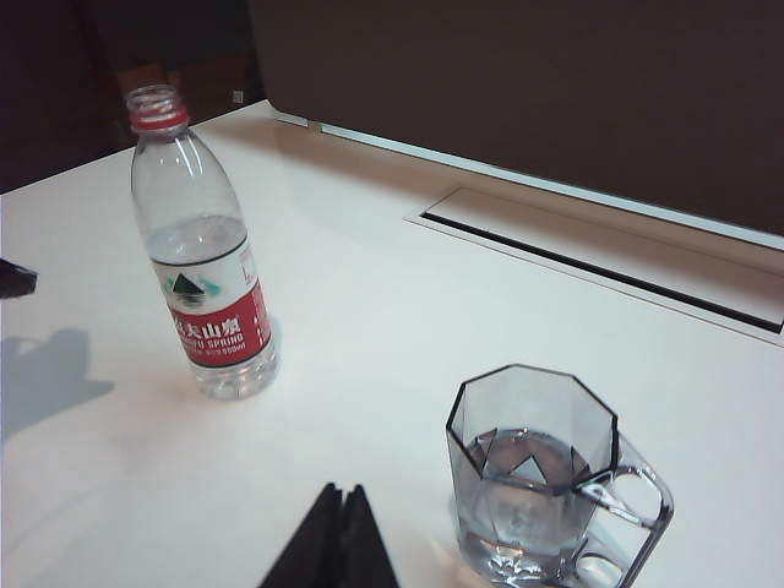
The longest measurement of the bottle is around 0.225 metres.
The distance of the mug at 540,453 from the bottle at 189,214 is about 0.254 metres.
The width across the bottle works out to 0.062 metres.
